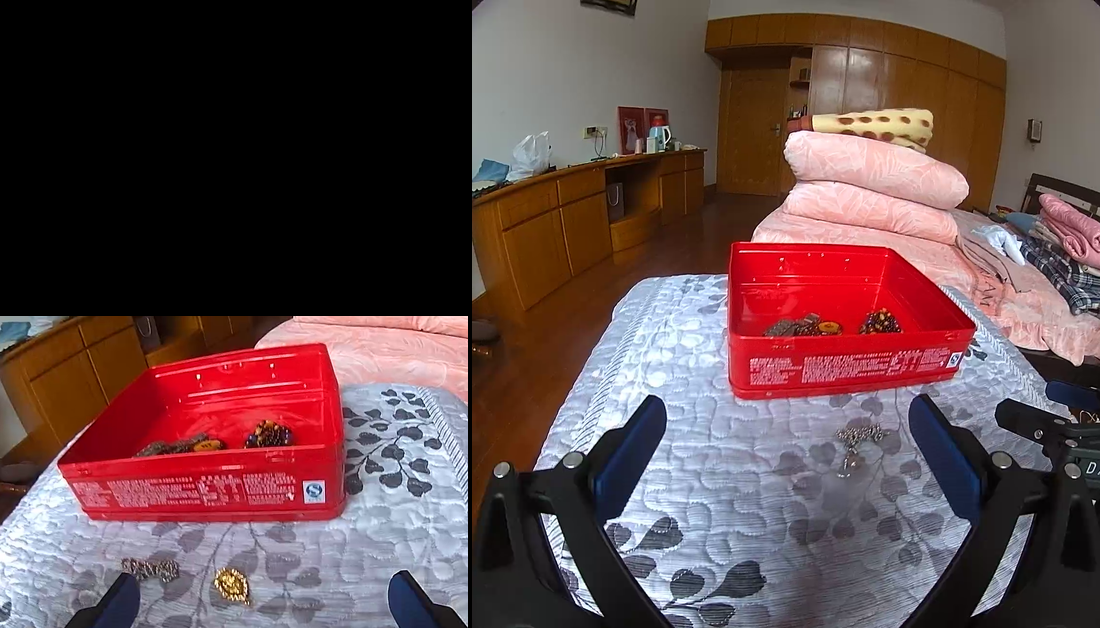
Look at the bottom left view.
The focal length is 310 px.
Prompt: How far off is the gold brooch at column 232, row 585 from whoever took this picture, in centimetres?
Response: 19.7 cm

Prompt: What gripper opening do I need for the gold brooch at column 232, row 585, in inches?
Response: 1.0 in

